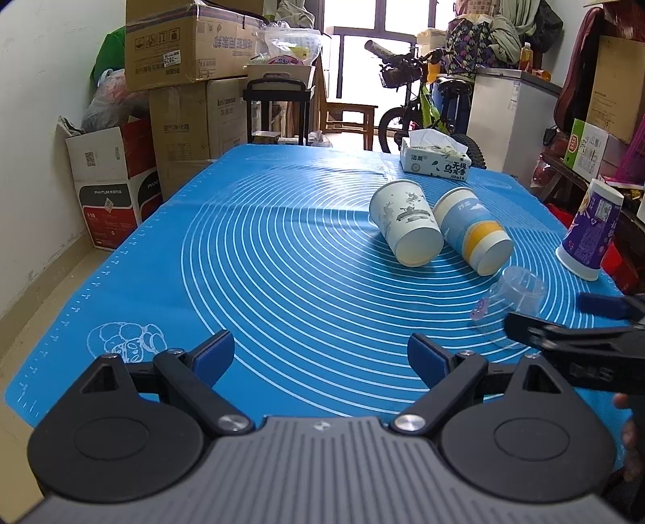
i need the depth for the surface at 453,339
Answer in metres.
0.217 metres

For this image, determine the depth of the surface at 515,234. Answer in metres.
0.370 metres

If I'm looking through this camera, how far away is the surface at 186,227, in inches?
13.1 inches

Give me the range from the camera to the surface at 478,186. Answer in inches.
20.4 inches

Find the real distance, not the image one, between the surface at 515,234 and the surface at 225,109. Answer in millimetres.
831 millimetres

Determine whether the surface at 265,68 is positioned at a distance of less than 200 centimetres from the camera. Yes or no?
yes

